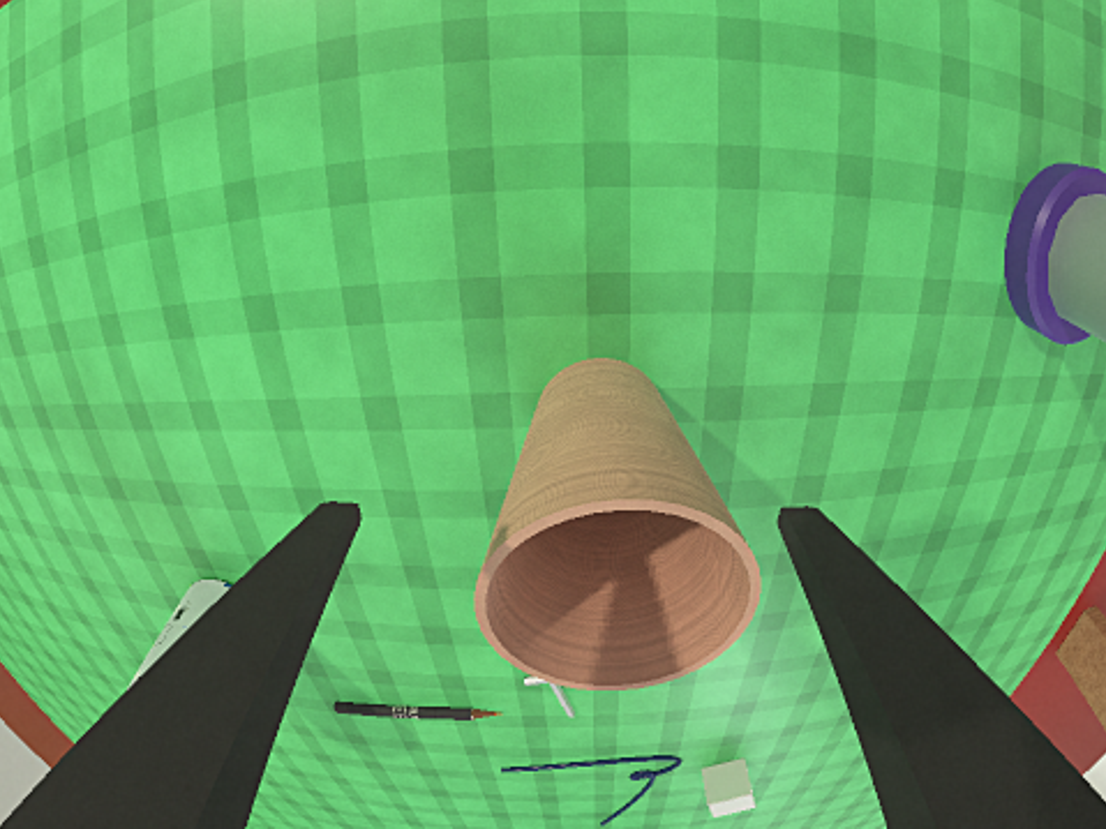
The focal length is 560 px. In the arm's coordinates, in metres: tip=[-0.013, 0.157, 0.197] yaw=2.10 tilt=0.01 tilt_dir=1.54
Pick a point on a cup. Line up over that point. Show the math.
Cup: at (613, 564)
Where the gripper would land: (569, 302)
Error right in the picture ≈ 0.017 m
Error up in the picture ≈ -0.080 m
Picture right, in the arm's axes = (cos(yaw), sin(yaw)) = (cos(2.10), sin(2.10)) = (-0.505, 0.863)
Picture up, in the arm's axes = (-sin(yaw), cos(yaw)) = (-0.863, -0.505)
Move = error right × picture right + error up × picture up = 0.017 × (-0.505, 0.863) + (-0.080) × (-0.863, -0.505) = (0.060, 0.055) m
Target = tip + move = (-0.013, 0.157) + (0.060, 0.055) = (0.047, 0.212) m
Distance to move = √(0.060² + 0.055²) = 0.081 m
Lined up to begin with (within 0.02 m)? 0.081 ≥ 0.02, so no
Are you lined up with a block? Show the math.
Block: at (728, 788)
Where the gripper would land: (569, 302)
Error right in the picture ≈ 0.130 m
Error up in the picture ≈ -0.380 m
Picture right, in the arm's axes = (cos(yaw), sin(yaw)) = (cos(2.10), sin(2.10)) = (-0.505, 0.863)
Picture up, in the arm's axes = (-sin(yaw), cos(yaw)) = (-0.863, -0.505)
Move = error right × picture right + error up × picture up = 0.130 × (-0.505, 0.863) + (-0.380) × (-0.863, -0.505) = (0.262, 0.304) m
Target = tip + move = (-0.013, 0.157) + (0.262, 0.304) = (0.249, 0.461) m
Distance to move = √(0.262² + 0.304²) = 0.401 m
Lined up (within 0.02 m)? 0.401 ≥ 0.02, so no
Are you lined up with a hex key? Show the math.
Hex key: at (557, 691)
Where the gripper would land: (569, 302)
Error right in the picture ≈ -0.005 m
Error up in the picture ≈ -0.246 m
Picture right, in the arm's axes = (cos(yaw), sin(yaw)) = (cos(2.10), sin(2.10)) = (-0.505, 0.863)
Picture up, in the arm's axes = (-sin(yaw), cos(yaw)) = (-0.863, -0.505)
Move = error right × picture right + error up × picture up = -0.005 × (-0.505, 0.863) + (-0.246) × (-0.863, -0.505) = (0.215, 0.120) m
Target = tip + move = (-0.013, 0.157) + (0.215, 0.120) = (0.202, 0.277) m
Distance to move = √(0.215² + 0.120²) = 0.246 m
Lined up (within 0.02 m)? 0.246 ≥ 0.02, so no
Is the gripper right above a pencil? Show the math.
Pencil: at (412, 712)
Where the gripper would land: (569, 302)
Error right in the picture ≈ -0.106 m
Error up in the picture ≈ -0.282 m
Picture right, in the arm's axes = (cos(yaw), sin(yaw)) = (cos(2.10), sin(2.10)) = (-0.505, 0.863)
Picture up, in the arm's axes = (-sin(yaw), cos(yaw)) = (-0.863, -0.505)
Move = error right × picture right + error up × picture up = -0.106 × (-0.505, 0.863) + (-0.282) × (-0.863, -0.505) = (0.297, 0.051) m
Target = tip + move = (-0.013, 0.157) + (0.297, 0.051) = (0.284, 0.208) m
Distance to move = √(0.297² + 0.051²) = 0.301 m
Lined up (within 0.02 m)? 0.301 ≥ 0.02, so no
